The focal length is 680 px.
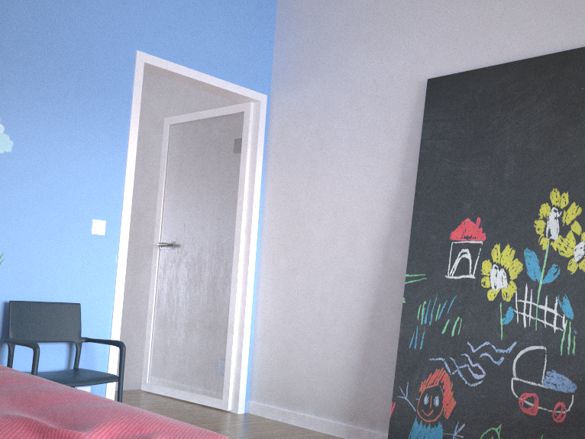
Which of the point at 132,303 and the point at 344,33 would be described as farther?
the point at 132,303

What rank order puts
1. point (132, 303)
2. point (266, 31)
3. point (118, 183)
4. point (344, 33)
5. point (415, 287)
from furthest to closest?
point (132, 303)
point (266, 31)
point (344, 33)
point (118, 183)
point (415, 287)

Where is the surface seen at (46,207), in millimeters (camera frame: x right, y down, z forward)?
(-1274, -63, 3478)

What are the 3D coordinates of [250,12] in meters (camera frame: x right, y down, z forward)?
(-0.28, -1.38, 4.54)

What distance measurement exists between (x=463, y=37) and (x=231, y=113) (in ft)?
5.68

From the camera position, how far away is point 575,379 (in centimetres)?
282

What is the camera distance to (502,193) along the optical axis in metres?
3.24

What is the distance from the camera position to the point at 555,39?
3.26m

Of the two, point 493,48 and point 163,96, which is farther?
point 163,96

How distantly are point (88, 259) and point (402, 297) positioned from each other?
5.63ft

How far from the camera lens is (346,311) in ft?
12.9

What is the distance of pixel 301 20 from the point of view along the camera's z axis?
14.9ft

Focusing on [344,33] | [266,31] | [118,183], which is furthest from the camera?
[266,31]

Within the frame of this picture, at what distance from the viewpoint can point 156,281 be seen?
5037mm

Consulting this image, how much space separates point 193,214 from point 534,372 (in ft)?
8.87

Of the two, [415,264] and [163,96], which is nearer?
[415,264]

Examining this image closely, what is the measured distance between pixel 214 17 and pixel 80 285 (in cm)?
190

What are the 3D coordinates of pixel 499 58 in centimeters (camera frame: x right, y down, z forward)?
(104, -81, 346)

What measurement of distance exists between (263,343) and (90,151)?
166cm

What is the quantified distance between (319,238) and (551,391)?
5.60 feet

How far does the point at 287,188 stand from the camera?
4417mm

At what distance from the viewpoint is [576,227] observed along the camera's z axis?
2.96 metres

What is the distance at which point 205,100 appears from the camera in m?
5.16
